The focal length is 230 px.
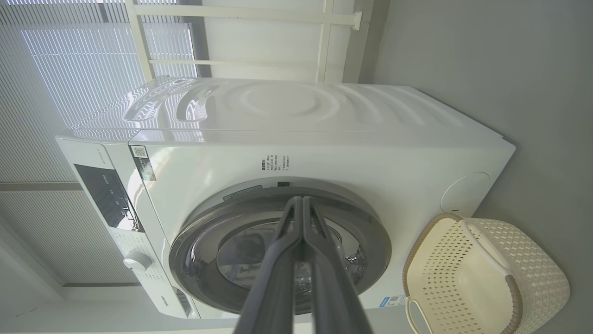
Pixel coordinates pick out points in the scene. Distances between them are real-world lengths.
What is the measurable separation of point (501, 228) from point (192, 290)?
61.1 centimetres

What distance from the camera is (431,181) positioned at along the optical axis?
1.359ft

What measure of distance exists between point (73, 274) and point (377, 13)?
263.7cm

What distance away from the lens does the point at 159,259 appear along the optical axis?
19.21 inches

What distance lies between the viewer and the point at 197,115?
16.48 inches

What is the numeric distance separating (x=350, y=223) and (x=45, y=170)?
170.2 cm

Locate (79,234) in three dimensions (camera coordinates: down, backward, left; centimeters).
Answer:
(44.9, -147.2, 144.2)

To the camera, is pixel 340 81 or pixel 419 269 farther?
pixel 340 81

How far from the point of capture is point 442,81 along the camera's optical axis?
23.60 inches

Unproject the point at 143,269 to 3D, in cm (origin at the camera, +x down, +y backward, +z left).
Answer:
(22.5, -48.8, 33.0)

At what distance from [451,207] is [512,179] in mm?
119

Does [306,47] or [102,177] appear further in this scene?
[306,47]

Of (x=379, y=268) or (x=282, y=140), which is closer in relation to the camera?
(x=282, y=140)

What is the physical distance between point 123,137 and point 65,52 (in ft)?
3.421

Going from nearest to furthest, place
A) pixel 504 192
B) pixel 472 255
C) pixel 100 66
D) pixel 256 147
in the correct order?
pixel 256 147 < pixel 504 192 < pixel 472 255 < pixel 100 66

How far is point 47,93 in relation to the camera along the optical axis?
3.299 ft

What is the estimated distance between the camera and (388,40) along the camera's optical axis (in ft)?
2.868

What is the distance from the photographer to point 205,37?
94.5cm

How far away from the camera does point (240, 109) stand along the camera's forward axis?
0.455 m

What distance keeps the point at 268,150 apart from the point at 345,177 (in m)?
0.145

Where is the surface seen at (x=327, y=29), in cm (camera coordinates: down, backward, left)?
(-58.5, -94.5, -14.2)

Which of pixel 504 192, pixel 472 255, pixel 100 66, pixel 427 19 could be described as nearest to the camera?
pixel 504 192

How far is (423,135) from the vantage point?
0.402m
